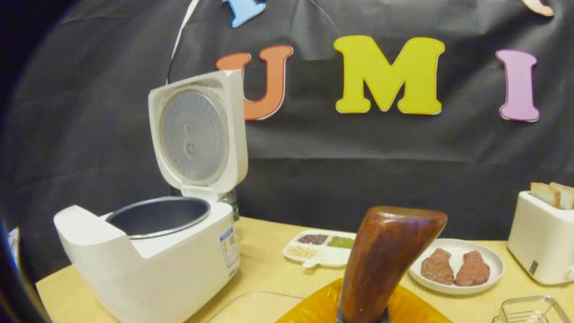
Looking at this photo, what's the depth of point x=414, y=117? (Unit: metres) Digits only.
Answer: 0.668
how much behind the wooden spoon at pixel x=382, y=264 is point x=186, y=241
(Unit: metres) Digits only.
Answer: 0.217
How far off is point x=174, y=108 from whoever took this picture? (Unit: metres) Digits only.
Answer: 0.417
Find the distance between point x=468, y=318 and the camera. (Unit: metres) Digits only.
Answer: 0.205
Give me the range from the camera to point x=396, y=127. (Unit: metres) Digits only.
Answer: 0.694
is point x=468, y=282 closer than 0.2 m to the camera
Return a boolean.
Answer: false
